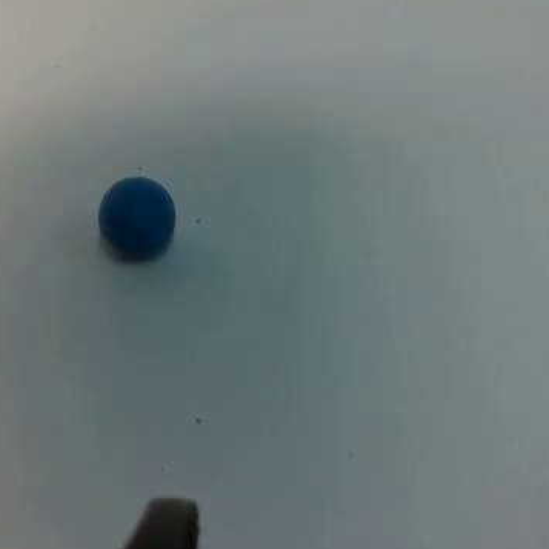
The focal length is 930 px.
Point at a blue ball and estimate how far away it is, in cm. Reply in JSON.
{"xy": [137, 216], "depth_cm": 50.0}
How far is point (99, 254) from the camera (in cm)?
53.2
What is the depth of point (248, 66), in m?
0.648
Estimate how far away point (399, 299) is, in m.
0.500
